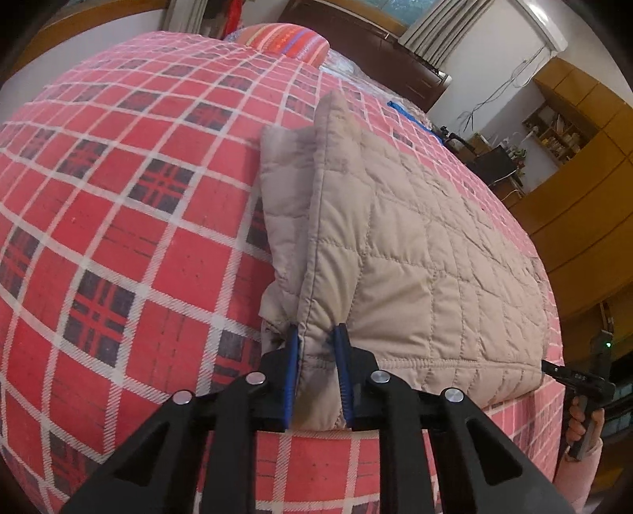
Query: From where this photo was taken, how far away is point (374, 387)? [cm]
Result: approx. 7.3 centimeters
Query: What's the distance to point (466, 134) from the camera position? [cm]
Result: approx. 191.3 centimeters
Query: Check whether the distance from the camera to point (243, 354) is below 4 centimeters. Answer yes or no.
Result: no
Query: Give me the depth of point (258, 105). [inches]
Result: approx. 8.3 inches
